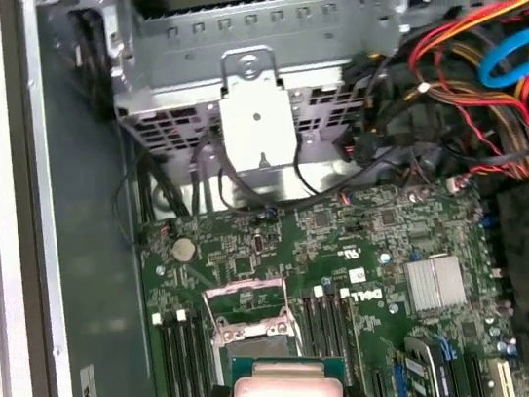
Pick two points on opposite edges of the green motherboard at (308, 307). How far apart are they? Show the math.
Physical size ≈ 31.7 cm
Endpoints: (144, 294), (509, 324)
Size in pixels = √((509 - 144)² + (324 - 294)²) = 366 px
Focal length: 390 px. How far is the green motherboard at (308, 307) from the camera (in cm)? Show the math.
Distance from the camera = focal length · physical size / size in pixels = 390 · 31.7 / 366 = 33.8 cm
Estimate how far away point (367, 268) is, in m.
0.34
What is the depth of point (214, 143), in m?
0.28
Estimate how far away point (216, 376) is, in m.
0.33
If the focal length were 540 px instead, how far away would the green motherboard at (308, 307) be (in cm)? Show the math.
Distance from the camera = focal length · physical size / size in pixels = 540 · 31.7 / 366 = 46.8 cm
